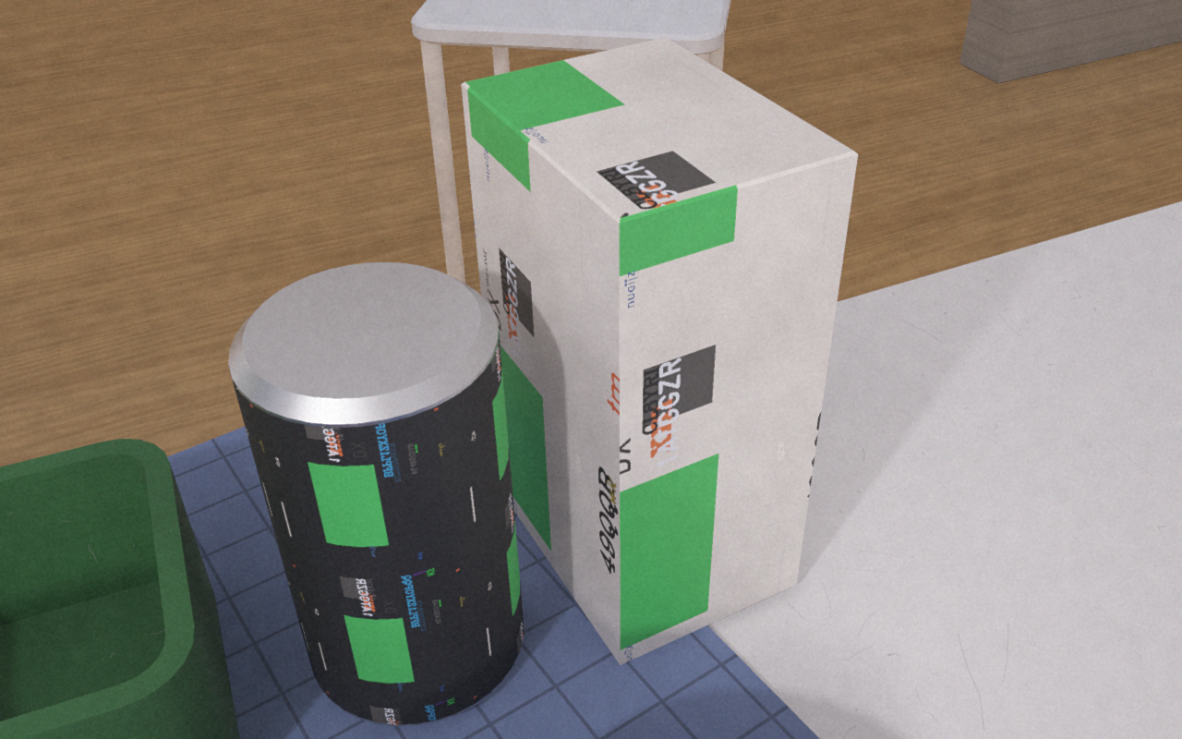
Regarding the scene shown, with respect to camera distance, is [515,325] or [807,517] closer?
[515,325]

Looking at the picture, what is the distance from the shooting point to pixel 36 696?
1.072 feet

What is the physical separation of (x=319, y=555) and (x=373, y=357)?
0.055 m

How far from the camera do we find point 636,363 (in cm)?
26.7

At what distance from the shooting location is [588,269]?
10.37 inches

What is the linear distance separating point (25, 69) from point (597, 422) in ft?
9.143

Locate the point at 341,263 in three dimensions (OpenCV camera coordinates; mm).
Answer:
(-432, -183, 1894)

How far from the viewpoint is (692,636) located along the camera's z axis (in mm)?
344

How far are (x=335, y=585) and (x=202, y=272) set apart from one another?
1.720 m

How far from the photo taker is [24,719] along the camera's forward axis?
0.836 feet

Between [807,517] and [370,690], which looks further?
[807,517]

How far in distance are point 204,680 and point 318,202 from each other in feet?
6.163

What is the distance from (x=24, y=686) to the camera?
330 millimetres

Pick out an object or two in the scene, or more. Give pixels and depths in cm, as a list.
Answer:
- can (388, 484): 25.8 cm

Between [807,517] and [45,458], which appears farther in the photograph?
[807,517]

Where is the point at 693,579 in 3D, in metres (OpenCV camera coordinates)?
(0.031, 0.063, 0.329)

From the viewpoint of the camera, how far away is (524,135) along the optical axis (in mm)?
275

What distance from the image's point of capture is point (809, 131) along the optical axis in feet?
0.898
